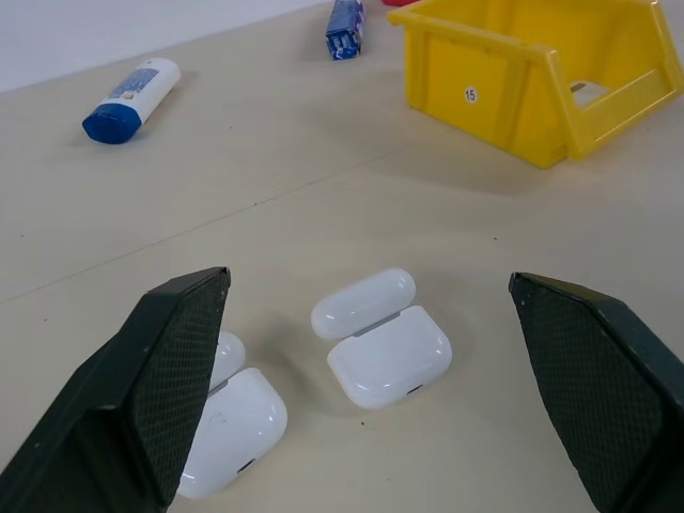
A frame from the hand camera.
Between point (578, 345) and point (545, 162), the object deeper in the scene is point (545, 162).
The depth at point (107, 268) is 263 millimetres.
When point (355, 166) and point (531, 308) are compared by camera distance, the farther is point (355, 166).
Point (528, 148) sits 301 millimetres from the camera.
From where the picture was taken, point (142, 84) is about 383 millimetres away.
The real-world distance between point (142, 84) and point (545, 162) is approximately 351 millimetres.
